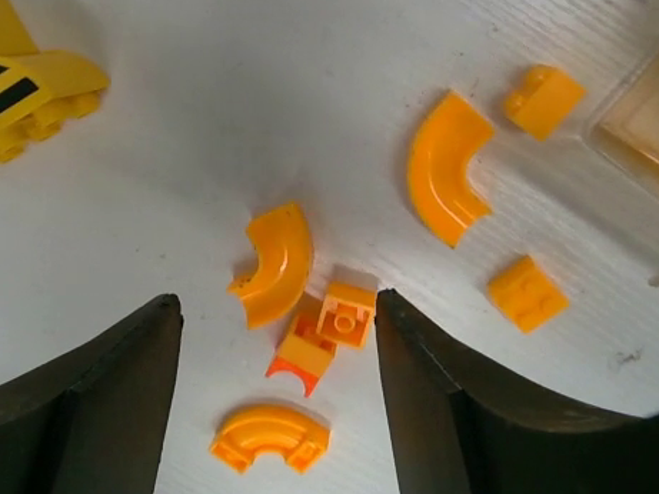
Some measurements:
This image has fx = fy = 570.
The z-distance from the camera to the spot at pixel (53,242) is 190 millimetres.
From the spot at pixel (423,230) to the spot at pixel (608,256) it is 53 millimetres.
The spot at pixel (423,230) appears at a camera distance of 172 millimetres.
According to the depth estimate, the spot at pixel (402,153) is 164 millimetres from the camera.
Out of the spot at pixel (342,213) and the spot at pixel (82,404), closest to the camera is the spot at pixel (82,404).
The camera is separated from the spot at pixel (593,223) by 165 millimetres.
